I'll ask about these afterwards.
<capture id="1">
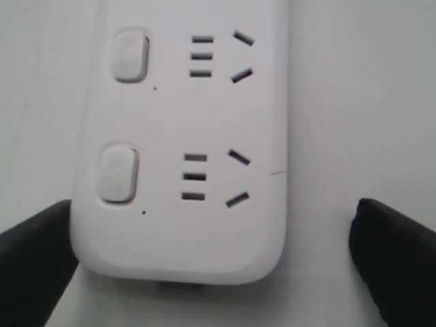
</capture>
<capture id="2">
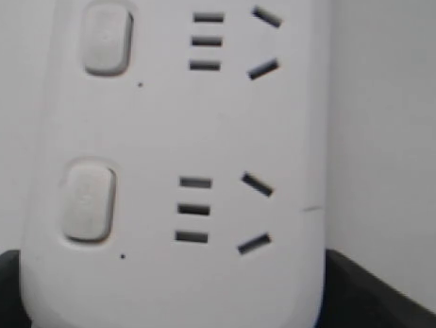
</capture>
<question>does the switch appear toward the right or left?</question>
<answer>left</answer>
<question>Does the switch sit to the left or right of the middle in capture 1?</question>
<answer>left</answer>
